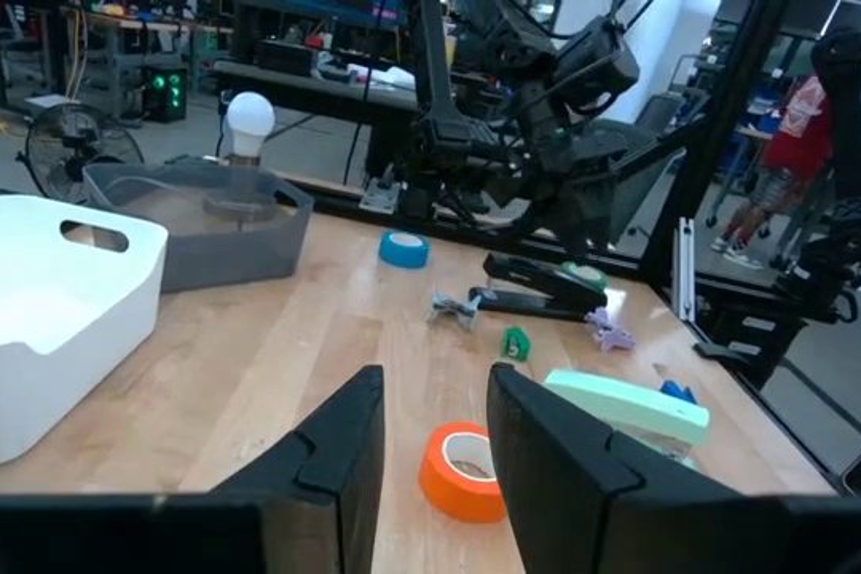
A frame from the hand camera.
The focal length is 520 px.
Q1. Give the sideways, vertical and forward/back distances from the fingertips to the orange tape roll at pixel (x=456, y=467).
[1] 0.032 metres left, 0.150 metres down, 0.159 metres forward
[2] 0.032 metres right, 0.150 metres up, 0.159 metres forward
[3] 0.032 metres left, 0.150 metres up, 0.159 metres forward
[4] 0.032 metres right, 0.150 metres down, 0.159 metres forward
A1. 4

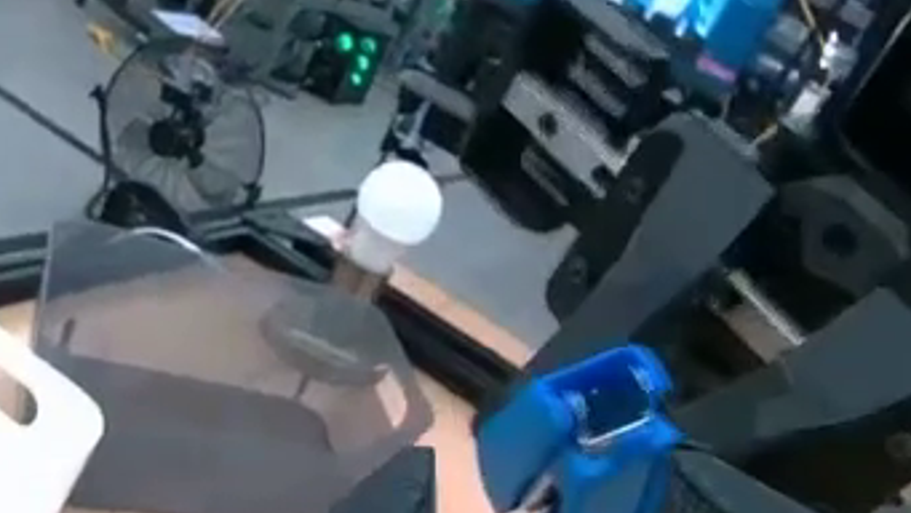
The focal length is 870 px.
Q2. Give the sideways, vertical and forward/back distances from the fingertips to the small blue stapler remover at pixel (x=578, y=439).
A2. 0.004 metres right, 0.007 metres up, 0.004 metres back

